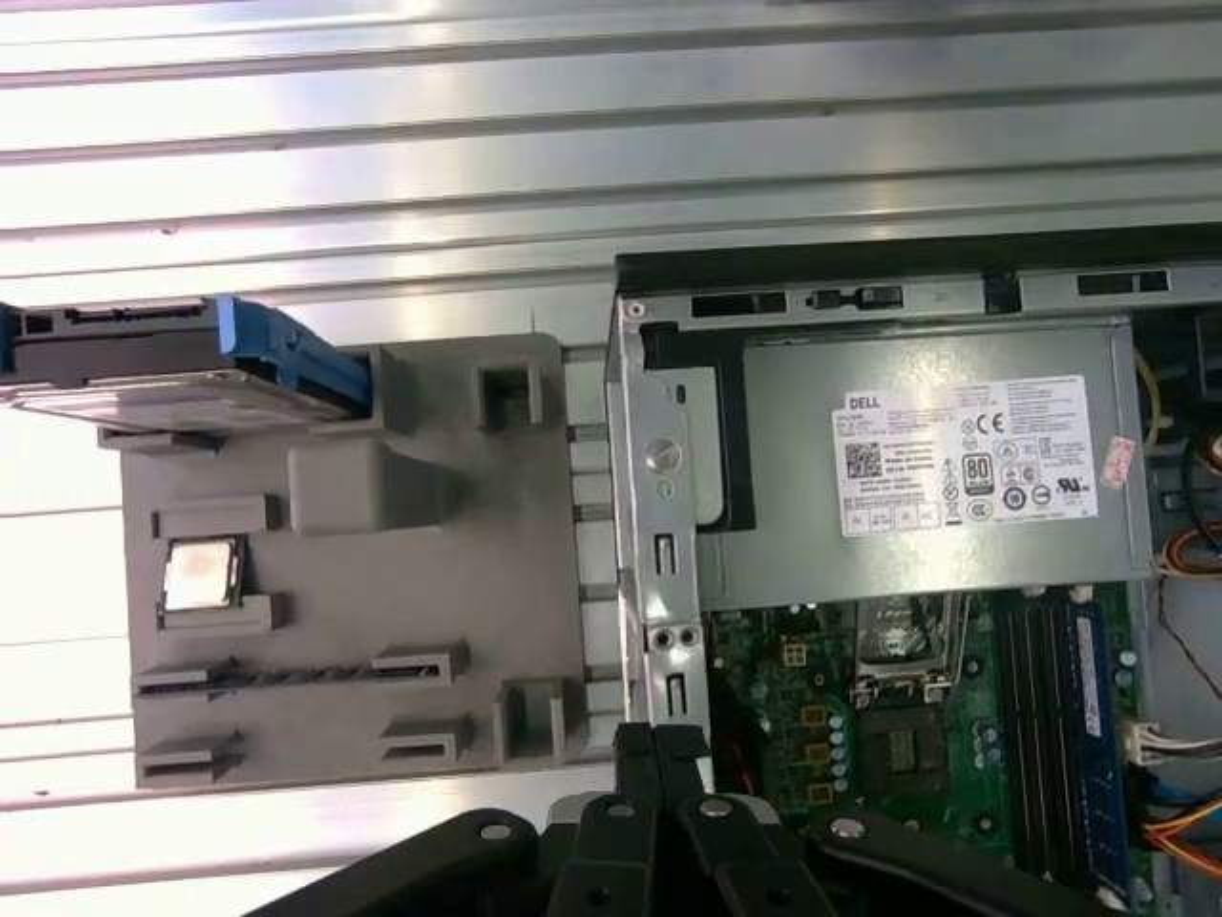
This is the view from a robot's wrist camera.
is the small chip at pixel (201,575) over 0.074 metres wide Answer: Nope
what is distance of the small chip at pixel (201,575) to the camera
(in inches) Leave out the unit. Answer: 14.0
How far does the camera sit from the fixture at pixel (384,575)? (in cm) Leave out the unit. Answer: 36.5
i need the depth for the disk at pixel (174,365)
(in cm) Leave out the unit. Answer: 22.1
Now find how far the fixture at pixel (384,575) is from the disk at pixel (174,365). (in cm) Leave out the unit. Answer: 16.7
